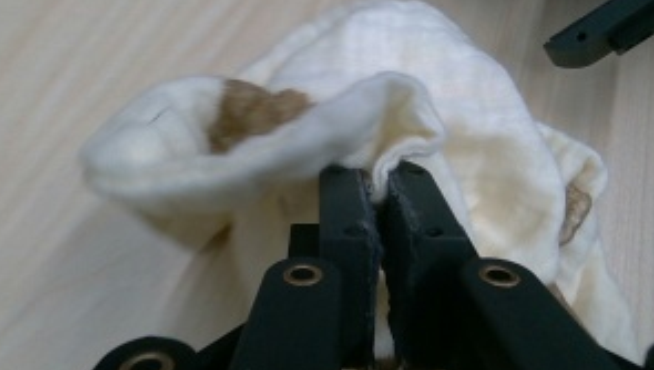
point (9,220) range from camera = 15 cm
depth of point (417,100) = 11 cm
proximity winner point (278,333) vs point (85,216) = point (278,333)
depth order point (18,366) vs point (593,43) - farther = point (593,43)
